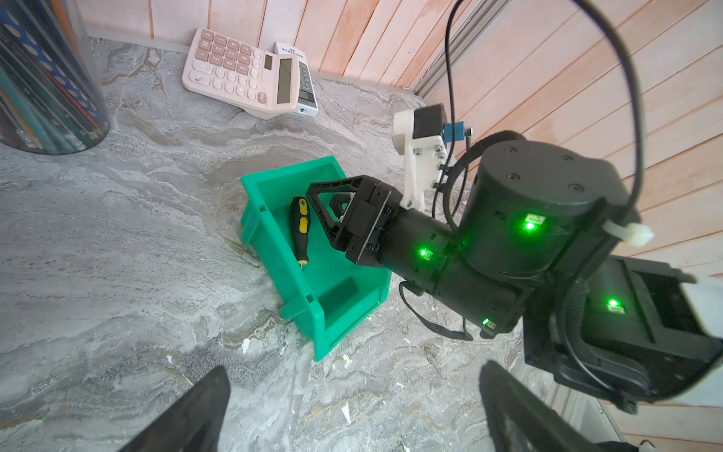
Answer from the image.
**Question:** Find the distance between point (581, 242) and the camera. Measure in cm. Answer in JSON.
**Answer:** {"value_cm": 12.4}

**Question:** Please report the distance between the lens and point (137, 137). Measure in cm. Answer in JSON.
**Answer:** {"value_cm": 27.2}

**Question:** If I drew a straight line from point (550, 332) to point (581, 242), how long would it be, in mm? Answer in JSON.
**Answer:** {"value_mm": 59}

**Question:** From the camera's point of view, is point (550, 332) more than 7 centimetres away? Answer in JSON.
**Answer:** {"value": true}

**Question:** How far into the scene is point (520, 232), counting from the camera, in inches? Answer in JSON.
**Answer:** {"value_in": 5.1}

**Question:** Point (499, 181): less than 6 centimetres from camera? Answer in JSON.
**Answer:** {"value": false}

